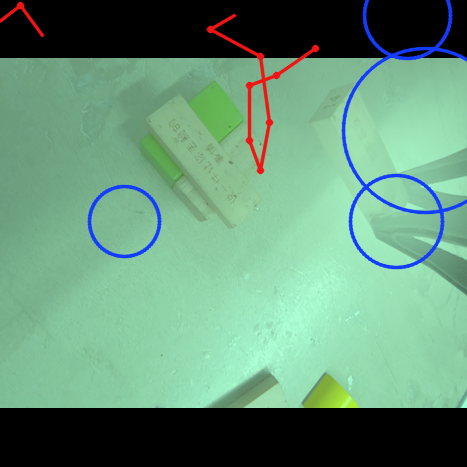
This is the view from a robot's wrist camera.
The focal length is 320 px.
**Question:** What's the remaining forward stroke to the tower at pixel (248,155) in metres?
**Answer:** Roughly 0.146 m.

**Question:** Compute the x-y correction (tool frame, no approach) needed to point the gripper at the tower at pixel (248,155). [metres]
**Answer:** 0.020 m to the left / 0.024 m up.

